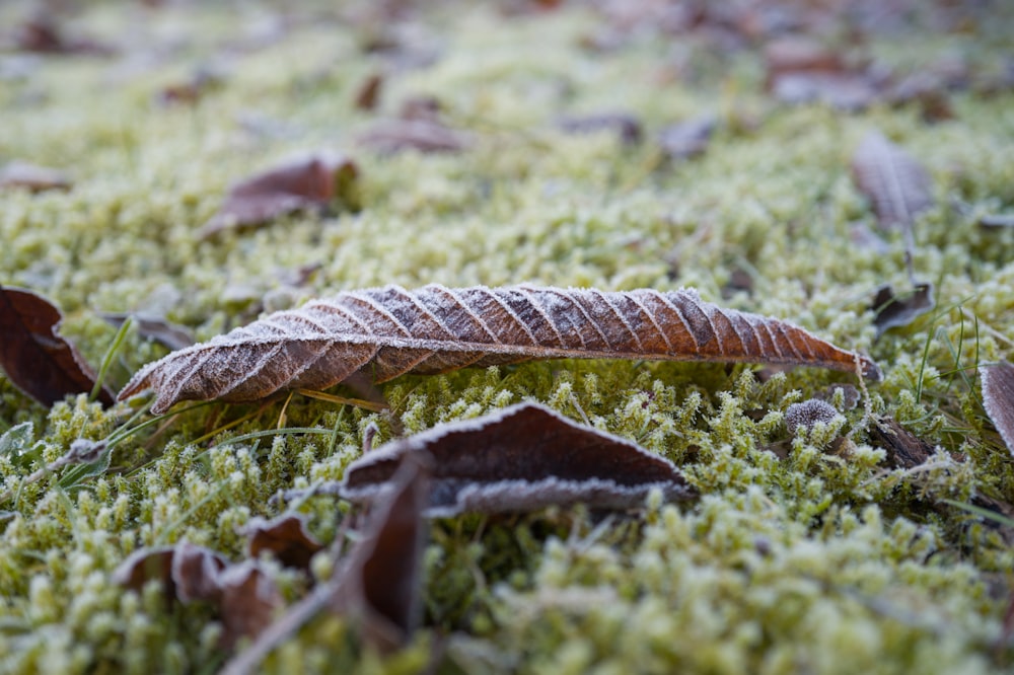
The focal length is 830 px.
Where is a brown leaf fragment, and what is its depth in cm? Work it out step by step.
Pixel: (473, 340)
Opposite edges: (120, 394), (868, 358)
Size in pixels = √((868 − 120)² + (394 − 358)²) = 749 px
Actual size ≈ 13.5 cm
Depth = focal length × actual size / size in pixels = 830 × 13.5 / 749 = 15.0 cm
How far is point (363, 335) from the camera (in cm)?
15.0
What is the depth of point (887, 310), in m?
0.182
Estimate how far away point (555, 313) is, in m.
0.150
